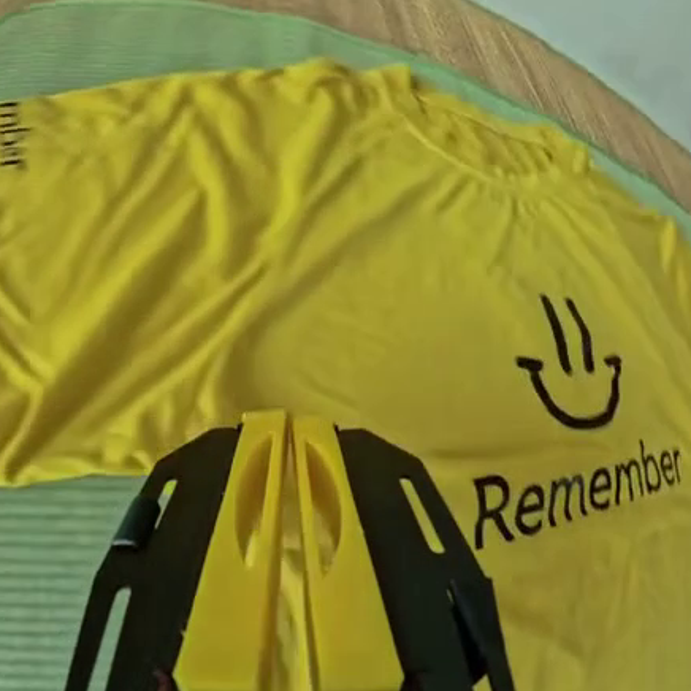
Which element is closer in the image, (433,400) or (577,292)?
(433,400)

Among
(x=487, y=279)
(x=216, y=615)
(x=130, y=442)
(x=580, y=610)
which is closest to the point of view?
(x=216, y=615)

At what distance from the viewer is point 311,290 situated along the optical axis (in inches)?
9.63

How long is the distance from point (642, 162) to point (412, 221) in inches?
21.11

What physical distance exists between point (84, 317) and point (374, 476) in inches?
6.66

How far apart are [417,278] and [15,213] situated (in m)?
0.239

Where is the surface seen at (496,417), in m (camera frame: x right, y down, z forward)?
(0.093, 0.041, 0.264)

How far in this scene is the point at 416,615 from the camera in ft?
0.214

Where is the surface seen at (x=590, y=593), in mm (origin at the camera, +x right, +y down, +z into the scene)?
(166, 152, 239)

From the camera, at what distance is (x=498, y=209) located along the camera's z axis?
1.135 feet

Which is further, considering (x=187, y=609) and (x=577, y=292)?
(x=577, y=292)

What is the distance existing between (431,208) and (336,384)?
0.158 meters

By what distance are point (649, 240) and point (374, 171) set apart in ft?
1.227

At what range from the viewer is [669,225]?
0.523 metres

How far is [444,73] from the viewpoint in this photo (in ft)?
1.378

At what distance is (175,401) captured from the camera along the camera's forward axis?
195 mm

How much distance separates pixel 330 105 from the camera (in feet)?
1.048

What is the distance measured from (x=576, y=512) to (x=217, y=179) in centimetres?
30.6

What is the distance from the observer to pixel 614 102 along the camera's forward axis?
64.1 cm

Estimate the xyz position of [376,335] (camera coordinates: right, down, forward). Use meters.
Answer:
(0.017, -0.006, 0.251)

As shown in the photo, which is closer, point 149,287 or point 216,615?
point 216,615

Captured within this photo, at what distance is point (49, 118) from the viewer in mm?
234

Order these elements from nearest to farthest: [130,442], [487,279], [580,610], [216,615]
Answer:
[216,615]
[130,442]
[580,610]
[487,279]
